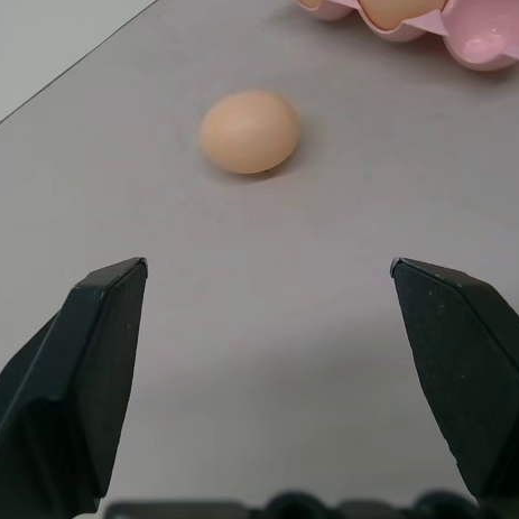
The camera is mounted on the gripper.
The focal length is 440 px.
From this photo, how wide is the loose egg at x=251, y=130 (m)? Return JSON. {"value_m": 0.047}
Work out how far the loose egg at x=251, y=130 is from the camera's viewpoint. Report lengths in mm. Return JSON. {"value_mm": 194}
